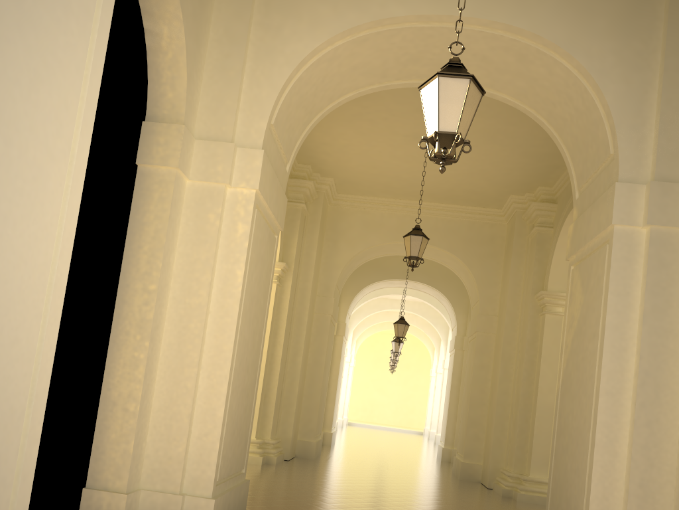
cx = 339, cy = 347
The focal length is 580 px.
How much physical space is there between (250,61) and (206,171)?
1.32 metres

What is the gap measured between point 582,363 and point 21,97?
5538 mm

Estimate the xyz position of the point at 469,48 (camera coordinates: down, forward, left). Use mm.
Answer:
(-3354, 6524, -1464)

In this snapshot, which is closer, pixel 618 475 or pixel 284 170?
pixel 618 475

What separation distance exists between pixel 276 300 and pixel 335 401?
6.76 meters

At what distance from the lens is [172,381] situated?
5.78 m

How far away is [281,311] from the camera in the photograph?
1275 cm

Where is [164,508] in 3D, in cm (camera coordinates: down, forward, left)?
(156, 563, 170)

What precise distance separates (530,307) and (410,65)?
6747 mm

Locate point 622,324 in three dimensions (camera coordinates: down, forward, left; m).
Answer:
(-0.22, 5.59, -2.72)

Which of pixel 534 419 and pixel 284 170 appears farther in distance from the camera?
pixel 534 419

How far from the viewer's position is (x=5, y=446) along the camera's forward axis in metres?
2.48

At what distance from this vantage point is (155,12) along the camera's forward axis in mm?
5394

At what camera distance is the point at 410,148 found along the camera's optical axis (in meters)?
11.5

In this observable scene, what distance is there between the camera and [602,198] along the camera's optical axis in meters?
6.03

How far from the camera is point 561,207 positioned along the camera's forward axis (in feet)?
39.2

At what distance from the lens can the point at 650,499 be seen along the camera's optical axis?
533 cm

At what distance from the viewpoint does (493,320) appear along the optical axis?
1409cm

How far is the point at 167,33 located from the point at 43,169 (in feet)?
12.2

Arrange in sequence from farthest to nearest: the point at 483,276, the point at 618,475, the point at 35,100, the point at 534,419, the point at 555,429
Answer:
the point at 483,276, the point at 534,419, the point at 555,429, the point at 618,475, the point at 35,100

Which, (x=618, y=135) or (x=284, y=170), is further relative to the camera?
(x=284, y=170)

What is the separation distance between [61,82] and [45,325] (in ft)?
3.54

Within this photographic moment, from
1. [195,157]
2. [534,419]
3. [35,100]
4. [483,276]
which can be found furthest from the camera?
[483,276]
